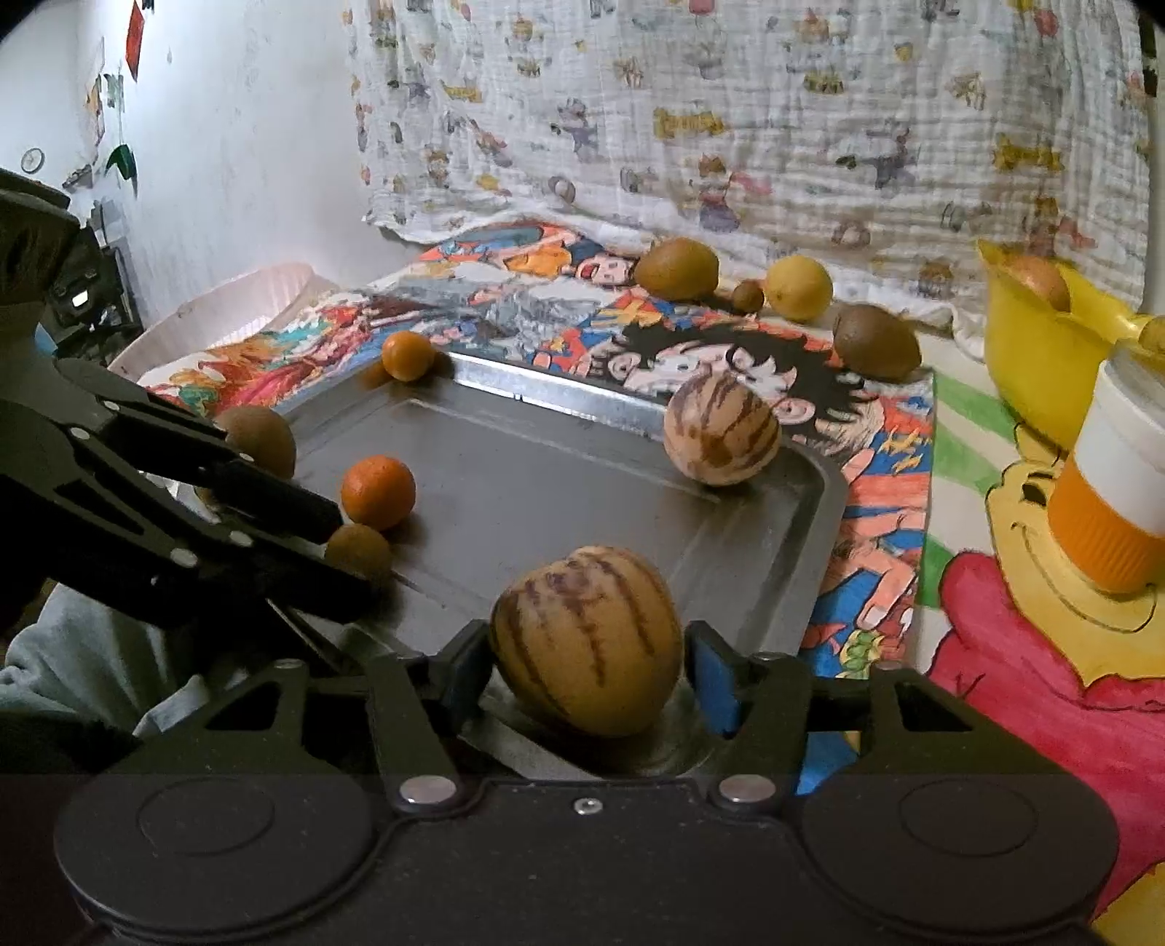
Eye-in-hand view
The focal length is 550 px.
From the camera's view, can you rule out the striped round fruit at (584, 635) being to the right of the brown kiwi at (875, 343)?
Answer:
Yes.
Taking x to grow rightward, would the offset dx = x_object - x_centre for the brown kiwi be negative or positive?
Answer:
Positive.
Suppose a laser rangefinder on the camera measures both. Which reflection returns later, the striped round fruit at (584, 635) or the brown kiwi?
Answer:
The brown kiwi.
